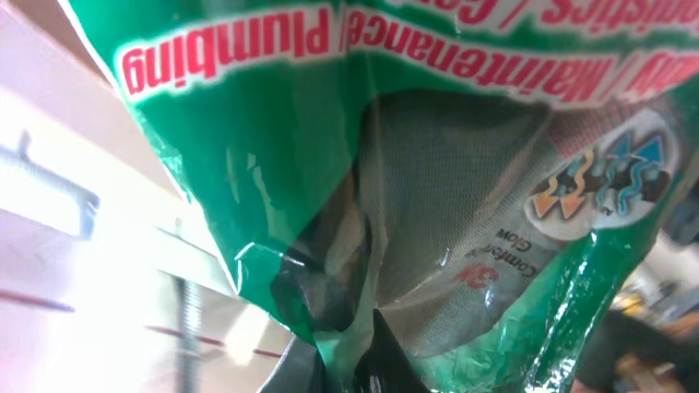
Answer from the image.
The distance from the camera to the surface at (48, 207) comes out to 6.4 feet.
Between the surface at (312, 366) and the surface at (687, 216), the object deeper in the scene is the surface at (687, 216).
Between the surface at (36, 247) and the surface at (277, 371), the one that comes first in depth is the surface at (277, 371).
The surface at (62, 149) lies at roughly 7.1 feet from the camera.
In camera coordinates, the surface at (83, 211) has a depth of 6.9 feet.
